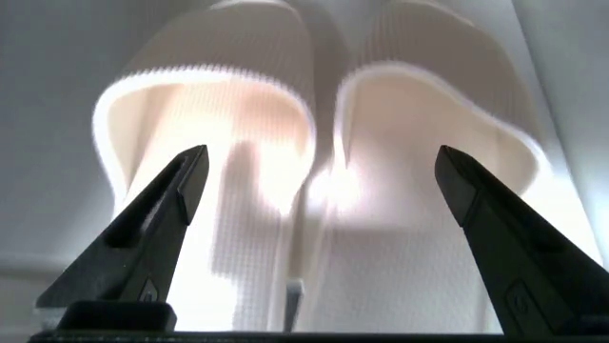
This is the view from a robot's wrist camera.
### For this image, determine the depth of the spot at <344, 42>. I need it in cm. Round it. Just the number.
24

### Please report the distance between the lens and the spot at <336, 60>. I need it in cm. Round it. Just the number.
23

